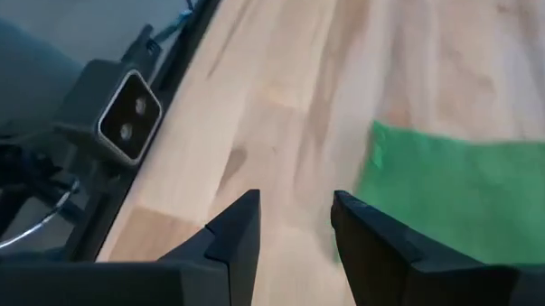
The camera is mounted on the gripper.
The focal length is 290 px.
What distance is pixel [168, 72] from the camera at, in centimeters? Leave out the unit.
21.5

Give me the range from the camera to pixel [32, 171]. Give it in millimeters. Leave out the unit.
890

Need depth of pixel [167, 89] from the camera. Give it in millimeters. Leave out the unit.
209

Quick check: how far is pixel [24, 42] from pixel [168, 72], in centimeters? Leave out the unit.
30.9

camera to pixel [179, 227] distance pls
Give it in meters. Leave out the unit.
0.170

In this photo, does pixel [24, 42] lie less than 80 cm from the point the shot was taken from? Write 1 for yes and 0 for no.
1

